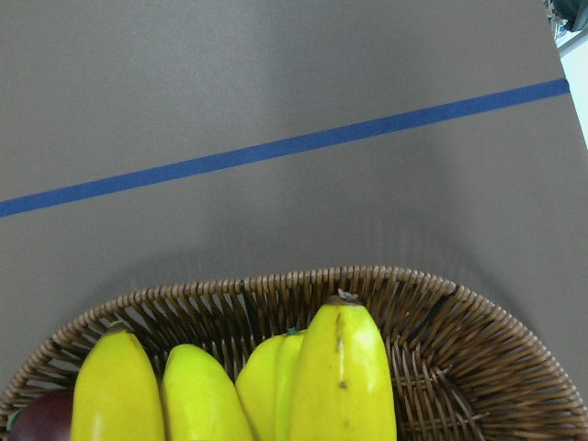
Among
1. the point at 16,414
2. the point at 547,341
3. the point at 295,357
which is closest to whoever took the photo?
the point at 295,357

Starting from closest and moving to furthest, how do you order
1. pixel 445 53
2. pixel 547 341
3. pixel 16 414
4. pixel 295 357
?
pixel 295 357 < pixel 16 414 < pixel 547 341 < pixel 445 53

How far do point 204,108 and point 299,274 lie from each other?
0.427 ft

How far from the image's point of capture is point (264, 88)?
0.894 ft

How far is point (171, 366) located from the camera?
7.98 inches

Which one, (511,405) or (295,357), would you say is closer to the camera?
(295,357)

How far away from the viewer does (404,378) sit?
0.242 metres

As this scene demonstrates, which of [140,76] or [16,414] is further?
[140,76]

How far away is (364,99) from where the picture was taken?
10.59 inches

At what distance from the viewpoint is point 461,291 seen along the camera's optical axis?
20.9cm

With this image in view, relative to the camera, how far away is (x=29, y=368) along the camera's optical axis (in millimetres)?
218

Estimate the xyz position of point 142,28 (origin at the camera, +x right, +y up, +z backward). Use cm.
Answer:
(-10.0, 12.7, -28.0)

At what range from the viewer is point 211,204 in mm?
267

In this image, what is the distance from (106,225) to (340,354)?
0.180 meters

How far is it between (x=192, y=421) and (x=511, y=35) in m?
0.286

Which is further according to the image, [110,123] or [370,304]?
[110,123]

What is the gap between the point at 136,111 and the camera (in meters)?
0.275

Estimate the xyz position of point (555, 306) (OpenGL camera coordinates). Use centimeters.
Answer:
(15.5, -5.2, -25.1)

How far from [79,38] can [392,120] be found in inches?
8.43

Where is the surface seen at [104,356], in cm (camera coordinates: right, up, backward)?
(-8.4, -6.1, -18.7)

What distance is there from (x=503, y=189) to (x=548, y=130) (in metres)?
0.048

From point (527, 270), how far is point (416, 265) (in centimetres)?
6.6

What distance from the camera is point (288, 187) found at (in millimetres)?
266
